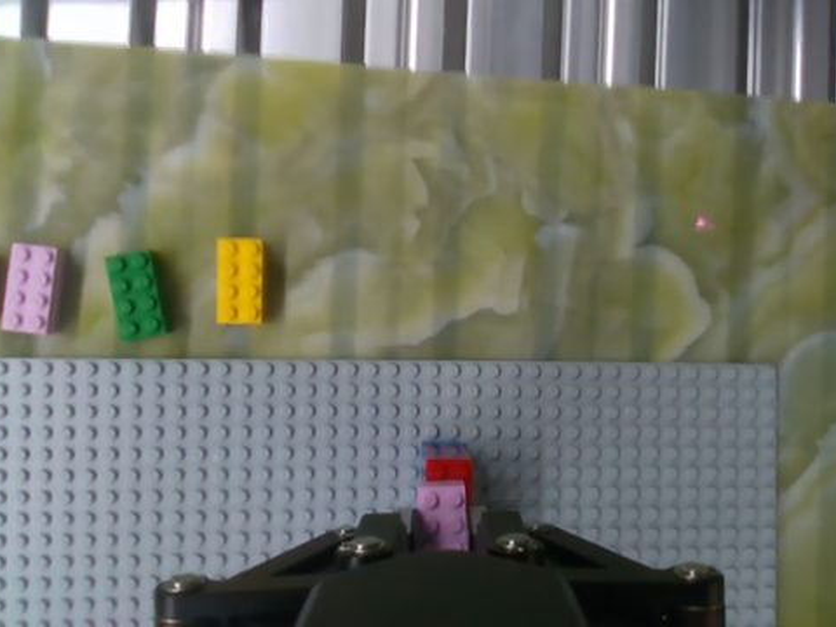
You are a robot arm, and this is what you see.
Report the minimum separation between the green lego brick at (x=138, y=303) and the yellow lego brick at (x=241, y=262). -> 1.8 cm
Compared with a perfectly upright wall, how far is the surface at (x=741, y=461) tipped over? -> 89 degrees
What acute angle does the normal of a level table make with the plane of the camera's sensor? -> 87 degrees
